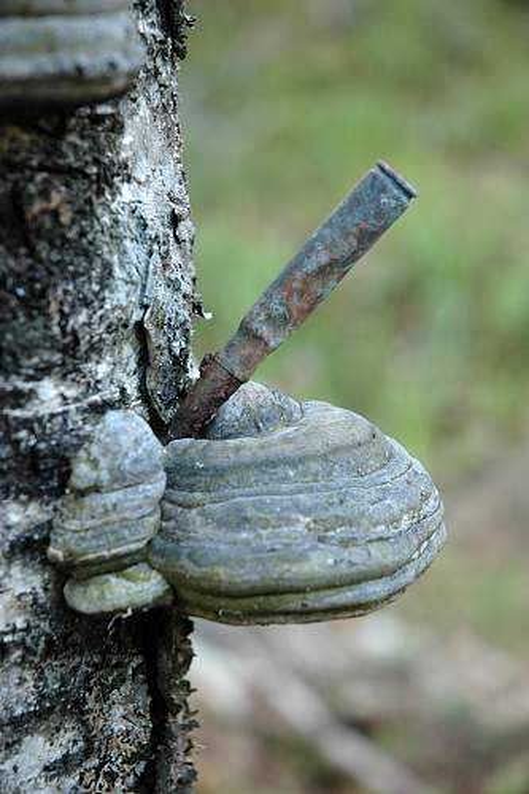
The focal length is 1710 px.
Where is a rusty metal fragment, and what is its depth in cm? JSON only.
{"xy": [297, 292], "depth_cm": 36.8}
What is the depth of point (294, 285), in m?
0.37
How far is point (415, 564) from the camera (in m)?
0.36
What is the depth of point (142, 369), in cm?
37.3
